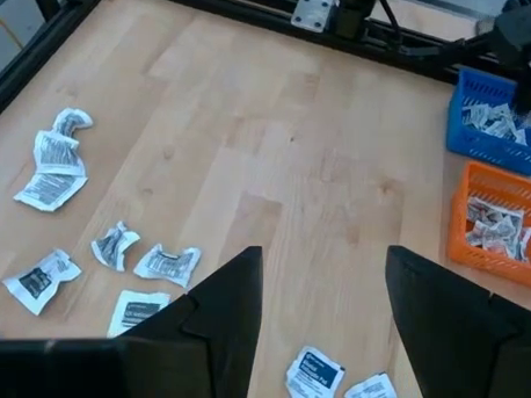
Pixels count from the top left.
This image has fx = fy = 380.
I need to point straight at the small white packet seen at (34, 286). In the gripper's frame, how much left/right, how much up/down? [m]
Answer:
Move the gripper 0.246 m left and 0.143 m down.
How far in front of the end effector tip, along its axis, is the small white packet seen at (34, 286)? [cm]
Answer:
19.6 cm ahead.
